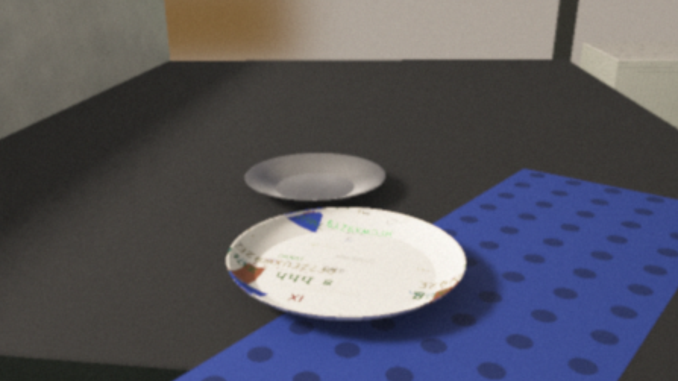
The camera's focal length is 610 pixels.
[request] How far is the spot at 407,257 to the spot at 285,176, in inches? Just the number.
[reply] 10.5
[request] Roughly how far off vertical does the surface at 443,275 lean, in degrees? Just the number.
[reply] 63
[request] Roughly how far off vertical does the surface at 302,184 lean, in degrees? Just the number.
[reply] 90
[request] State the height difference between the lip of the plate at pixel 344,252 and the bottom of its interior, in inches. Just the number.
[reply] 0.6
